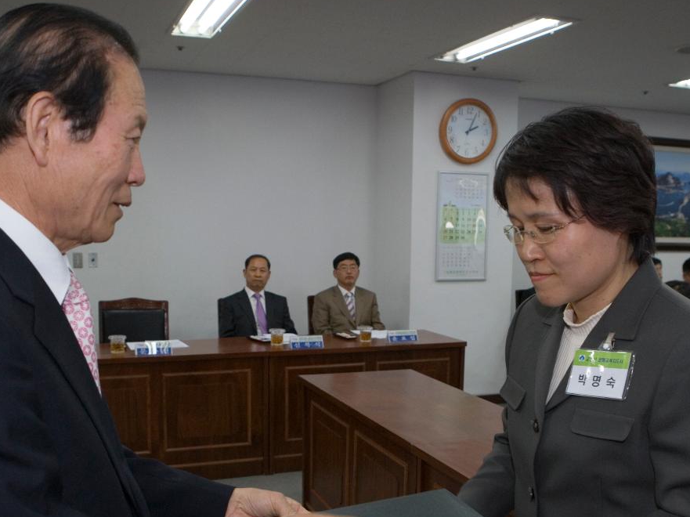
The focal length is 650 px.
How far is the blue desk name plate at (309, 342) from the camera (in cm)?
459.0
